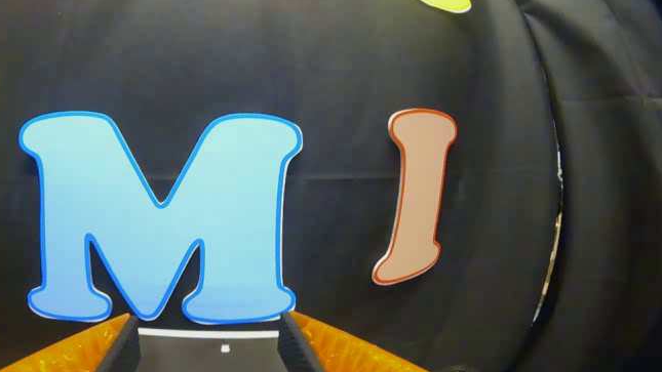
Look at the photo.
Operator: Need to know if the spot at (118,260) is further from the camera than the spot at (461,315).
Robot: No.
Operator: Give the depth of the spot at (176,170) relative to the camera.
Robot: Approx. 0.333 m.
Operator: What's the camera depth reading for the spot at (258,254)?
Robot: Approx. 0.369 m.
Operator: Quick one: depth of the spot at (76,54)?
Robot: Approx. 0.290 m.
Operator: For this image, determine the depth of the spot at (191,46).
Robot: Approx. 0.350 m.
